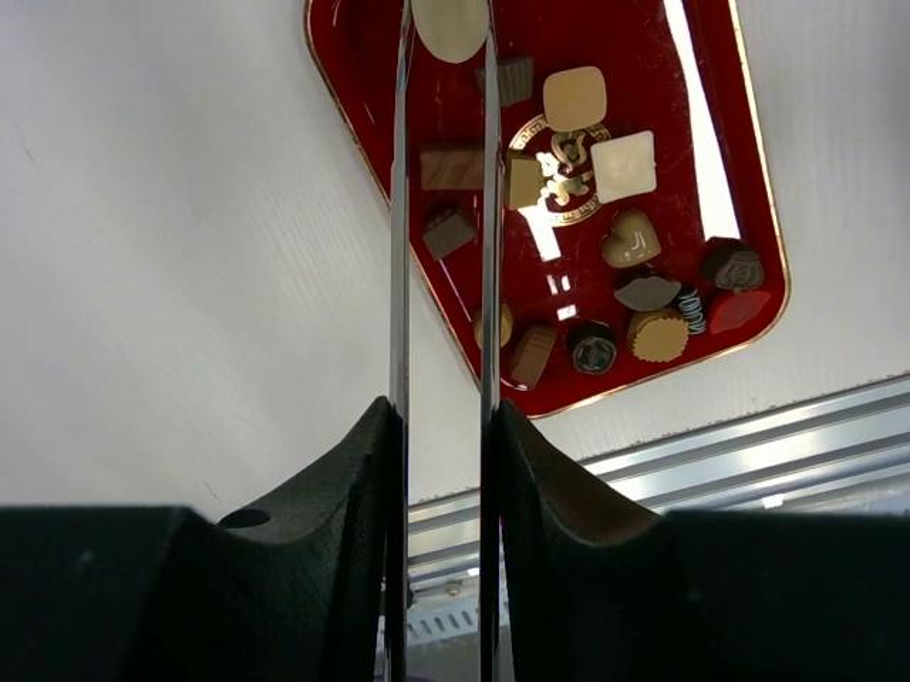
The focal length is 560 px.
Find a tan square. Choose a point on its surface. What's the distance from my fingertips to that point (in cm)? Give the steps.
Where the fingertips would meet: pixel (443, 412), depth: about 14.9 cm
Tan square: pixel (576, 91), depth: about 24.5 cm
Forward = object depth - fingertip depth = 24.5 - 14.9 = 9.6 cm
Right of the fingertips: about 5.6 cm
Down from the fingertips: about -13.0 cm
Total distance = sqrt(forward^2 + right^2 + down^2) = sqrt(9.6^2 + 5.6^2 + (-13.0)^2) = 17.1 cm
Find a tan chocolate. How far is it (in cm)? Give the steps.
Position in the image: (535, 347)
Edges: (519, 384), (543, 326)
Size in the image = sqrt((543 - 519)^2 + (384 - 326)^2) = 63 px
Physical size: about 3.4 cm
Depth = focal length * physical size / size in the image = 560 * 3.4 / 63 = 30.2 cm
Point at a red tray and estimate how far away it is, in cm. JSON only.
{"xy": [620, 36], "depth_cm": 24.5}
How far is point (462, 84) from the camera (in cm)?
25.5
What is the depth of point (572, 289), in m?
0.299
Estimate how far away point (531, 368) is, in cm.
29.6
